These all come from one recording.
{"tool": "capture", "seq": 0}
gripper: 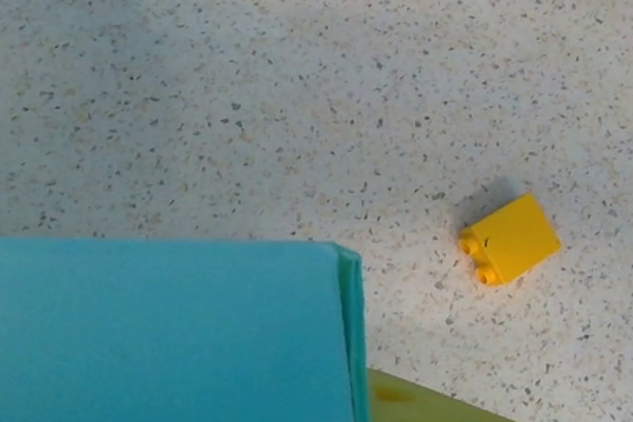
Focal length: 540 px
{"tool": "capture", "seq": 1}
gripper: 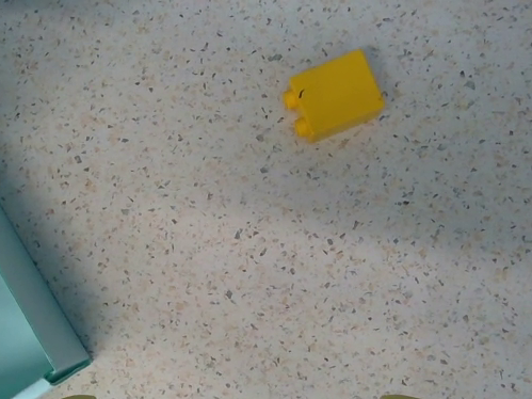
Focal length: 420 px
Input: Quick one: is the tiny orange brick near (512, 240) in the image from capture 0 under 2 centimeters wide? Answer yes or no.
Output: No
